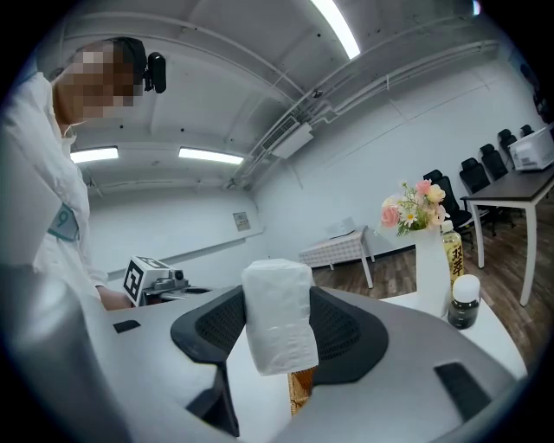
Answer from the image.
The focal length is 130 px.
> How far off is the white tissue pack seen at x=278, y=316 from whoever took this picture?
approximately 0.08 meters
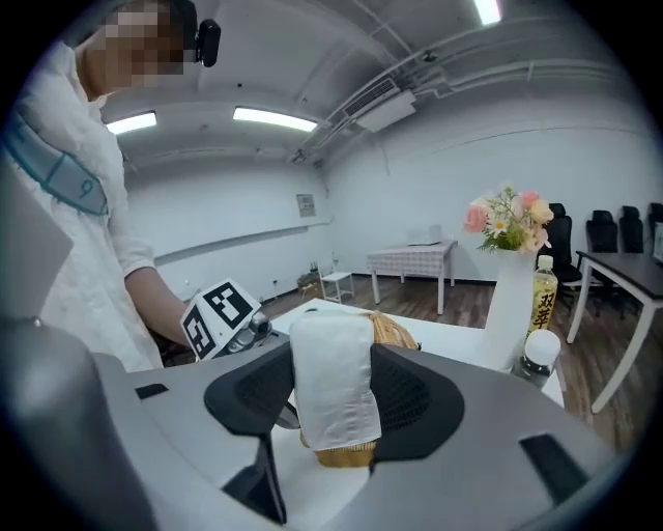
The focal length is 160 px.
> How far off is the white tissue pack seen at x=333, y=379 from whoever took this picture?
approximately 0.09 meters
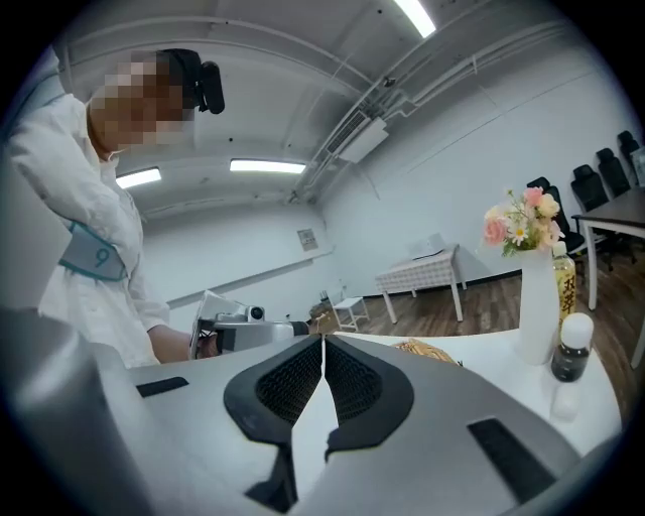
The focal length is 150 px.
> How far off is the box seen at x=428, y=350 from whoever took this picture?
approximately 0.28 meters
